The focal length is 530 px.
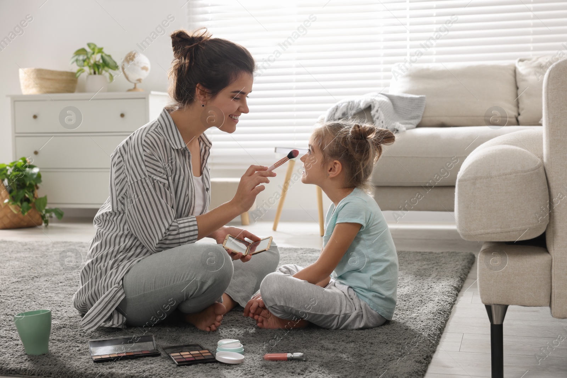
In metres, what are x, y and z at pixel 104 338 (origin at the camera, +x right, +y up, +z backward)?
(-0.42, -0.35, -1.24)

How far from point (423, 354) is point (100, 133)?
275cm

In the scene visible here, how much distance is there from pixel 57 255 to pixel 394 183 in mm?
1546

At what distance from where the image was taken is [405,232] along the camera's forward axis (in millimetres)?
2967

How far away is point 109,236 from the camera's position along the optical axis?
4.34ft

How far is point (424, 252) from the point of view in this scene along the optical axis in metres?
2.28

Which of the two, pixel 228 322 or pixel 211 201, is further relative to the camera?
pixel 211 201

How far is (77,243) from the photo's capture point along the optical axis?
104 inches

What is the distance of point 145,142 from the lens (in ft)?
4.25

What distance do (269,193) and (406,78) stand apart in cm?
124

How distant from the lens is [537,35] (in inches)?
126

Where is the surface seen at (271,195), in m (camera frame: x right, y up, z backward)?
(-0.08, -0.04, -3.65)

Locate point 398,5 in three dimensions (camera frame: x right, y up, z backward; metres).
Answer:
(0.74, 1.19, -3.39)

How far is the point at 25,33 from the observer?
12.9ft

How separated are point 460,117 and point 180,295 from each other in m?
2.02

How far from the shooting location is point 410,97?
272 cm

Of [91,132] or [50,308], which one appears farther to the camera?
[91,132]

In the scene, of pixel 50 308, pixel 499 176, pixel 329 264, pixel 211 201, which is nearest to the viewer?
pixel 499 176

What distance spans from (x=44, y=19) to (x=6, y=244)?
2.03 m

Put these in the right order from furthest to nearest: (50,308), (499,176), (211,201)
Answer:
(211,201), (50,308), (499,176)

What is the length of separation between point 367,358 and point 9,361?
0.76m

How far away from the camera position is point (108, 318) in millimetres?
1290

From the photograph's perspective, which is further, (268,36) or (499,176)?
(268,36)
